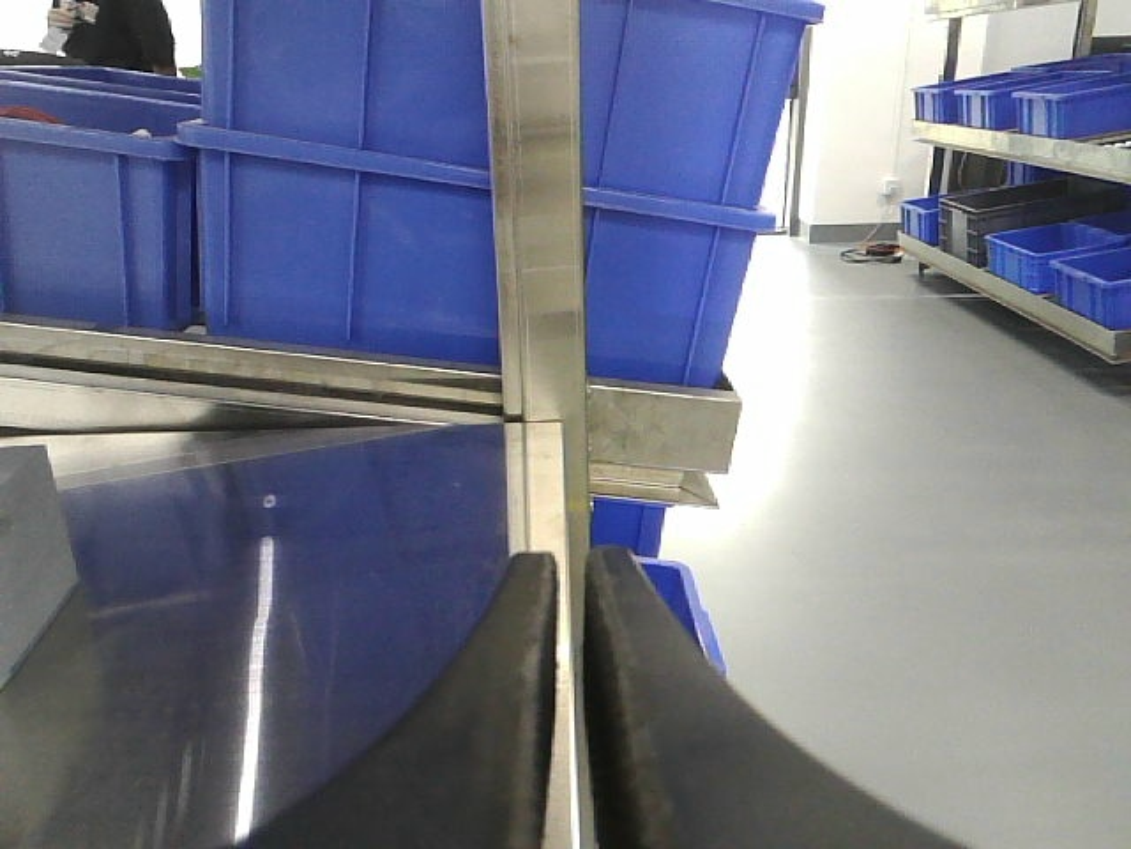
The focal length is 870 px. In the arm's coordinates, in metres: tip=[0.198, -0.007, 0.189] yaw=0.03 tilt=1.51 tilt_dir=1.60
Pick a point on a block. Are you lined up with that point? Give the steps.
Block: at (29, 549)
Spot straight below the gripper: below the image
Error right in the image: about -0.252 m
Error up in the image: about 0.254 m
Image right, in the arm's axes = (cos(yaw), sin(yaw)) = (cos(0.03), sin(0.03)) = (1.000, 0.030)
Image up, in the arm's axes = (-sin(yaw), cos(yaw)) = (-0.030, 1.000)
Move = error right * image right + error up * image up = -0.252 * (1.000, 0.030) + 0.254 * (-0.030, 1.000) = (-0.260, 0.246) m
Target = tip + move = (0.198, -0.007) + (-0.260, 0.246) = (-0.062, 0.239) m
Distance to move = sqrt((-0.260)^2 + 0.246^2) = 0.358 m
Lined up (within 0.02 m)? 0.358 >= 0.02, so no
